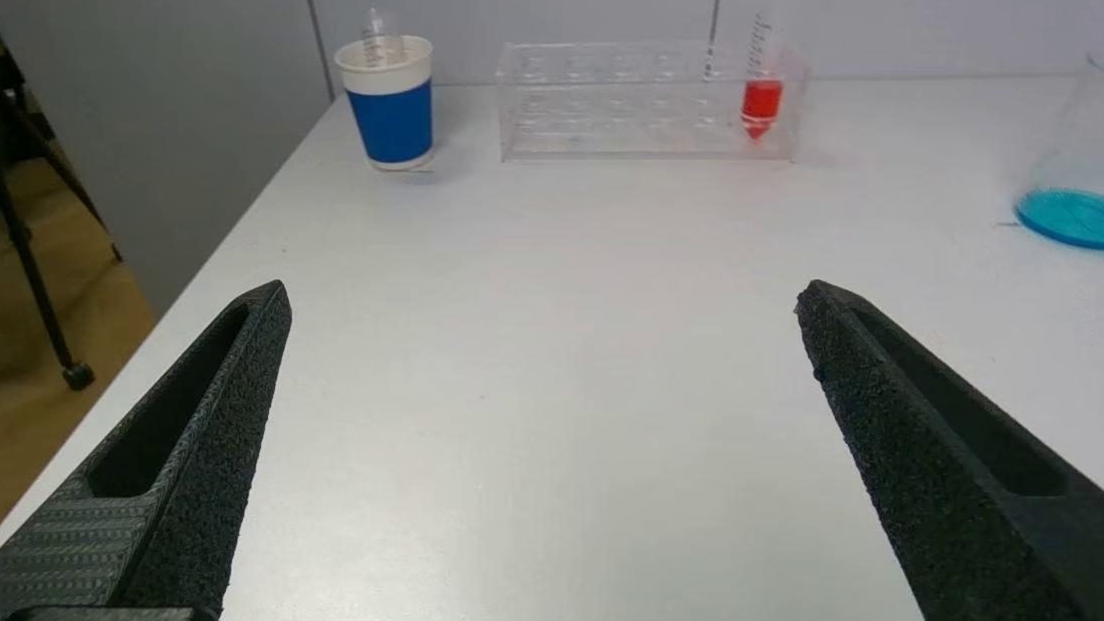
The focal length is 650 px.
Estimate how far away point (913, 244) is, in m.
0.425
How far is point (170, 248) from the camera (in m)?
1.007
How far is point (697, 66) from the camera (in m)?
0.643
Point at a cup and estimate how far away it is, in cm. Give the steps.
Position in the image: (389, 90)
Endpoints: (352, 109), (431, 99)
Size in the image = √((431 − 352)² + (109 − 99)²) = 80 px
Real size ≈ 6.5 cm
Distance from the camera = focal length × real size / size in the image = 650 × 6.5 / 80 = 52.8 cm
